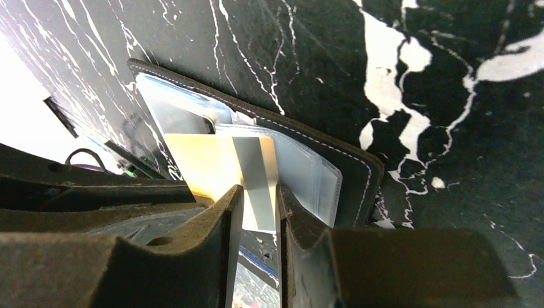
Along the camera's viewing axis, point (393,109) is 8 centimetres out.
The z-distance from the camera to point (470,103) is 7 centimetres.
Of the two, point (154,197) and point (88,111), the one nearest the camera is point (154,197).
